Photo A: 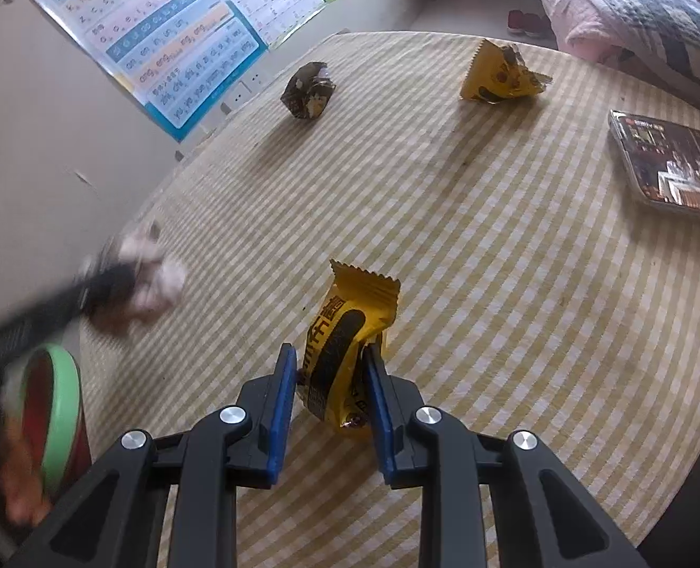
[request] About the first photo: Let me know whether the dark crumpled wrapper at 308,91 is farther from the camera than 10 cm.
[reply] yep
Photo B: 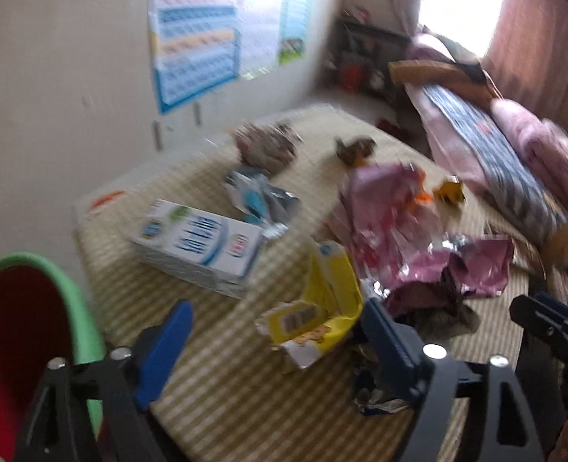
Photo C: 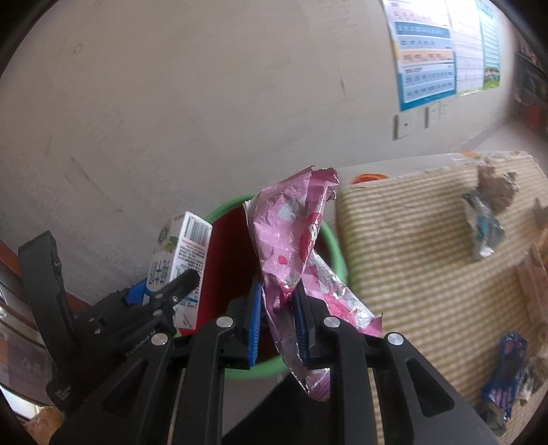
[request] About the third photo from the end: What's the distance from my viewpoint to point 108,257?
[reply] 15 cm
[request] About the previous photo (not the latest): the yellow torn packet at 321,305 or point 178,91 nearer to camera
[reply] the yellow torn packet at 321,305
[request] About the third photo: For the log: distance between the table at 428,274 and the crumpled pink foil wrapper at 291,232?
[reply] 19 cm
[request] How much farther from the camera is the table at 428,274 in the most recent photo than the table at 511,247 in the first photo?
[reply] 5 cm
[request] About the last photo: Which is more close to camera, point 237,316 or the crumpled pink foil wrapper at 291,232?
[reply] point 237,316
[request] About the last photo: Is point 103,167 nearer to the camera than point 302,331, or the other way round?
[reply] point 302,331
